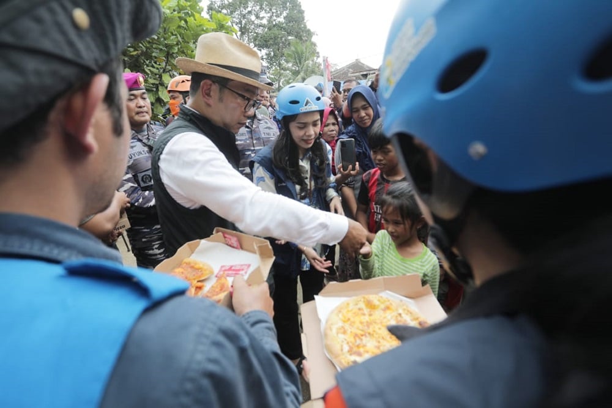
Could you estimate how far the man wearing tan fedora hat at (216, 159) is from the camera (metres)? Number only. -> 1.029
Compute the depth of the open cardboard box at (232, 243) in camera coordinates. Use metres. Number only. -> 1.150
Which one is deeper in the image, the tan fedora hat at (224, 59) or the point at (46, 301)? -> tan fedora hat at (224, 59)
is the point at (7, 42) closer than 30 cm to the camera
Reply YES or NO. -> NO
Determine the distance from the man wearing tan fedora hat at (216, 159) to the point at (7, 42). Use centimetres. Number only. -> 63.1
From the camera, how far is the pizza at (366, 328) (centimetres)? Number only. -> 96.7
